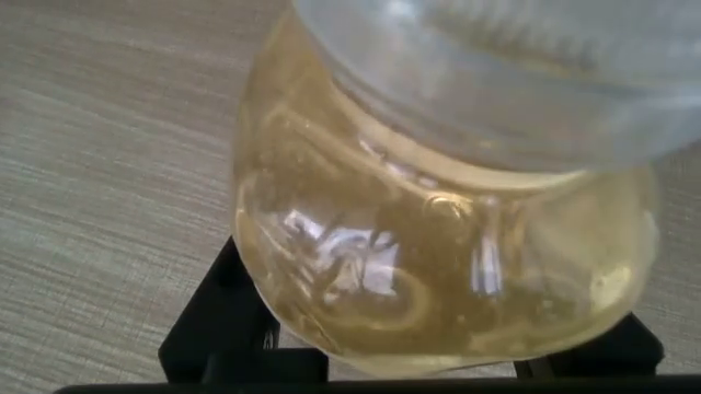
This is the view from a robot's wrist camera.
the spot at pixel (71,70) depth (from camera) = 9.2 in.
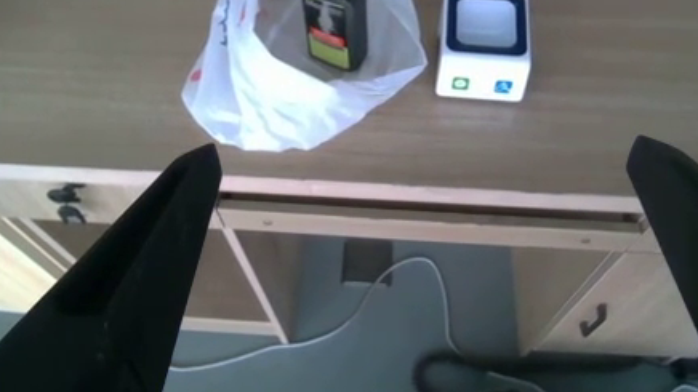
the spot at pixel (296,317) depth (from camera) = 46.3 in.
